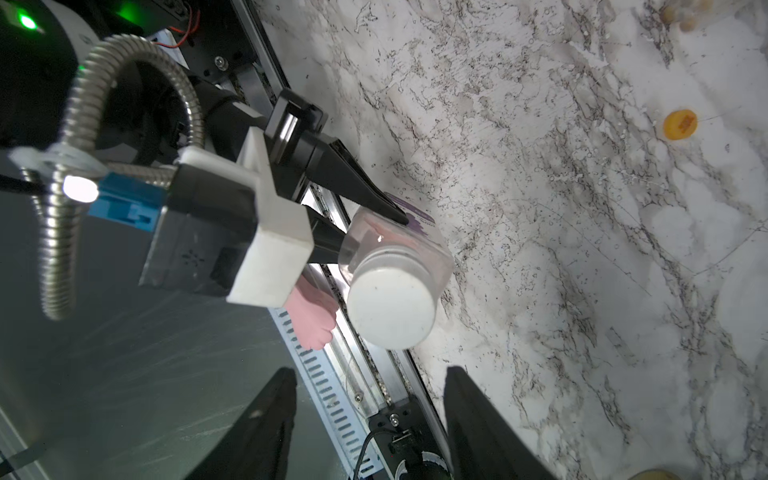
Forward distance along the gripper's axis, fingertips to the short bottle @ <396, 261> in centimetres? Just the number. 4.1
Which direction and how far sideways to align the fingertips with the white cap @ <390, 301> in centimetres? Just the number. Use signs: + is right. 0.7
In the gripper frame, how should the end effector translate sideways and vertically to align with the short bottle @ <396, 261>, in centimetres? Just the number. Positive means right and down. 0.9, -2.3
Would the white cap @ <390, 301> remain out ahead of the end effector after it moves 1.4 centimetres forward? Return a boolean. True
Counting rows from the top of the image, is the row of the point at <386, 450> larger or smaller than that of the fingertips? Larger
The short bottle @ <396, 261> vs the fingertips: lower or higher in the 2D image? Higher
